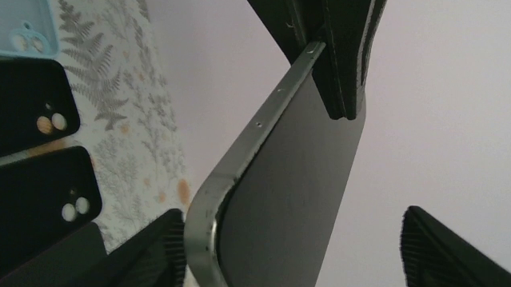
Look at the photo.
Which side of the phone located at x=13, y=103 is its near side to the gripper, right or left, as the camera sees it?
right
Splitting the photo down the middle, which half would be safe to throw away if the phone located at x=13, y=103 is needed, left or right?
right
